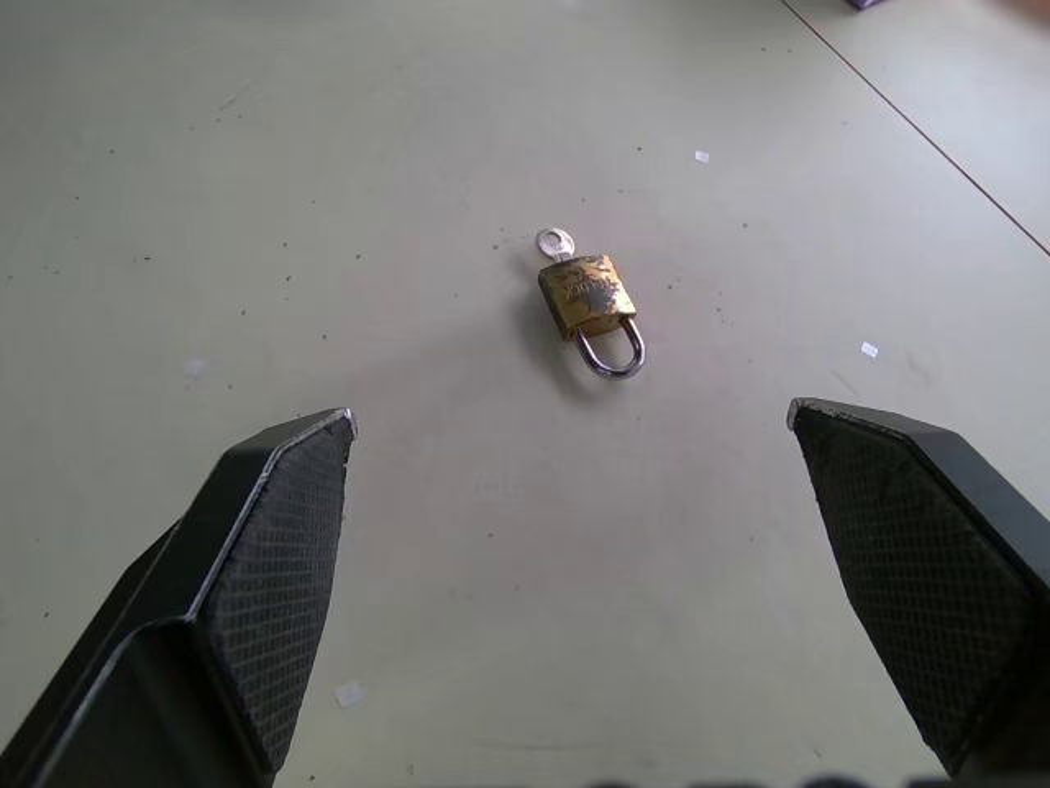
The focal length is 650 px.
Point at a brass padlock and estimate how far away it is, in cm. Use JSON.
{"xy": [584, 294], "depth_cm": 18.2}
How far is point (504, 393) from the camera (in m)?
0.169
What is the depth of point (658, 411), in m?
0.174
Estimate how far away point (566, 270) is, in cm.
18.6
